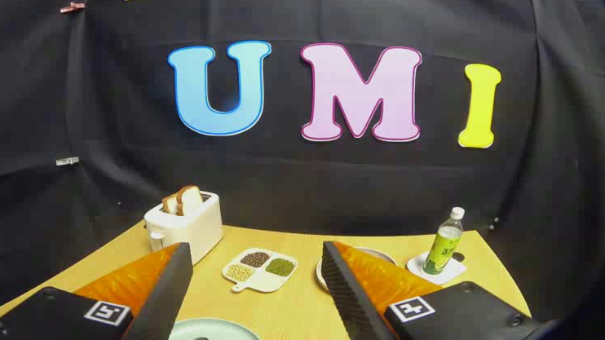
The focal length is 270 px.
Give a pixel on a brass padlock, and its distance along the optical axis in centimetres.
There isn't a brass padlock in this view.
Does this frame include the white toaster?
Yes.
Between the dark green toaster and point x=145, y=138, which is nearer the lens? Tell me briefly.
The camera can't see the dark green toaster from here.
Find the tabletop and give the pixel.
x=301, y=319
